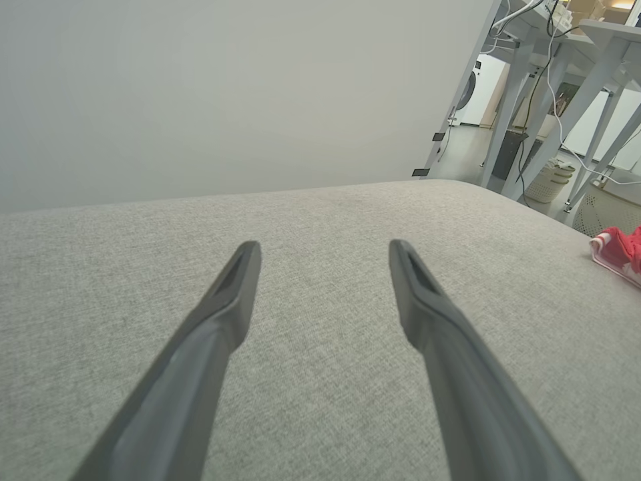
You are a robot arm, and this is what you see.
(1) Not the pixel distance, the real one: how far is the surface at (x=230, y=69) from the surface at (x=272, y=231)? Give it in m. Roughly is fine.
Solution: approx. 0.31 meters
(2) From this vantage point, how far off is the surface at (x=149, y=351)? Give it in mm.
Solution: approx. 133 millimeters
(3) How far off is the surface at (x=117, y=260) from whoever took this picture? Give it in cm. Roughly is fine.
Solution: approx. 18 centimeters
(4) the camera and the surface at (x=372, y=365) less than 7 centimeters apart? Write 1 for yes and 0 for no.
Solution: 0
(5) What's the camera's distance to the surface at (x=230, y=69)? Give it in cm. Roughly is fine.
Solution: approx. 44 centimeters
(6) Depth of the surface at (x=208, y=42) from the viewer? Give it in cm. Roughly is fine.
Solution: approx. 41 centimeters
